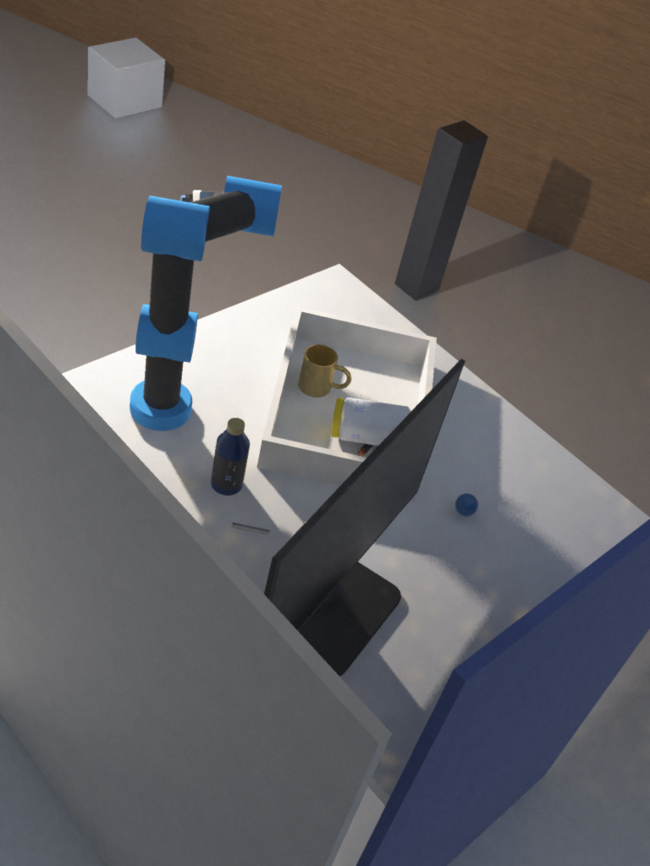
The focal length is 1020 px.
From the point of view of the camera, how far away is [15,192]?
3.889 m

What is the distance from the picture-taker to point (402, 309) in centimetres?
380.3

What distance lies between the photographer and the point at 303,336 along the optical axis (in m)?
2.146

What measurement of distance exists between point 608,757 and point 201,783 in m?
1.435

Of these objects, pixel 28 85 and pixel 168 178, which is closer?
pixel 168 178

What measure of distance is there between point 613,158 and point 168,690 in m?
3.169

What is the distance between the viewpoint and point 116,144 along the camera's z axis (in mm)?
4249

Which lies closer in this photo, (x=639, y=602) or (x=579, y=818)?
(x=639, y=602)

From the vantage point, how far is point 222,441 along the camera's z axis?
5.723 feet

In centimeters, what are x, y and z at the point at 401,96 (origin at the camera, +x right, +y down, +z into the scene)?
(31.9, -140.1, 423.3)

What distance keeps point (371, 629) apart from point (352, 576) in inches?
4.24

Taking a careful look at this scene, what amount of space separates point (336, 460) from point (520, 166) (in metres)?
2.720

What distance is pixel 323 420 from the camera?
78.38 inches

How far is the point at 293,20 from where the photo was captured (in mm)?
4252

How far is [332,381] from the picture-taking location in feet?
6.670

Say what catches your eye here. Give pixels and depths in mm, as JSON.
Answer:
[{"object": "jar", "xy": [366, 419], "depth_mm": 1893}, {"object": "bottle", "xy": [230, 458], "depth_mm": 1750}]

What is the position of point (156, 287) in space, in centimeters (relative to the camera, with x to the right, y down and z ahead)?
(-28.0, -24.2, 169.5)
